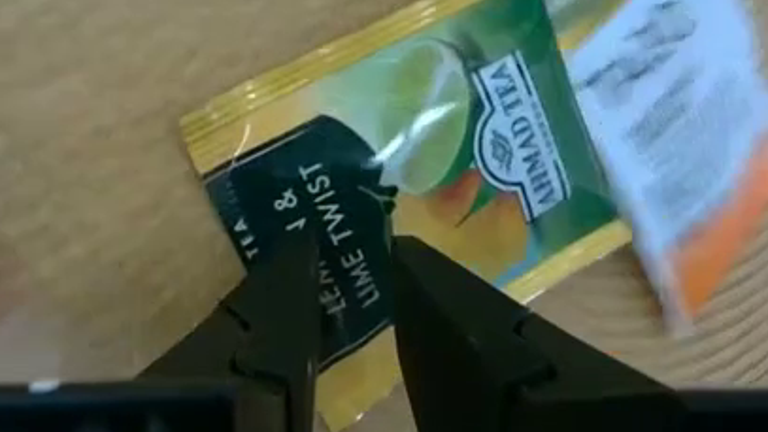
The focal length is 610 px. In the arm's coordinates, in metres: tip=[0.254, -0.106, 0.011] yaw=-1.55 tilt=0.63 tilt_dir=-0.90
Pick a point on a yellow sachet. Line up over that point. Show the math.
Yellow sachet: pixel (404, 166)
Where the gripper would land: (353, 257)
Gap right in the image ≈ 0.012 m
Gap up in the image ≈ 0.016 m
Image right, in the arm's axes = (cos(yaw), sin(yaw)) = (cos(-1.55), sin(-1.55)) = (0.021, -1.000)
Image up, in the arm's axes = (-sin(yaw), cos(yaw)) = (1.000, 0.021)
Move = gap right × image right + gap up × image up = 0.012 × (0.021, -1.000) + 0.016 × (1.000, 0.021) = (0.016, -0.012) m
Target = tip + move = (0.254, -0.106) + (0.016, -0.012) = (0.270, -0.118) m
Distance to move = √(0.016² + (-0.012)²) = 0.02000 m
Lined up before the move (within 0.02 m)? 0.02000 ≥ 0.02, so no
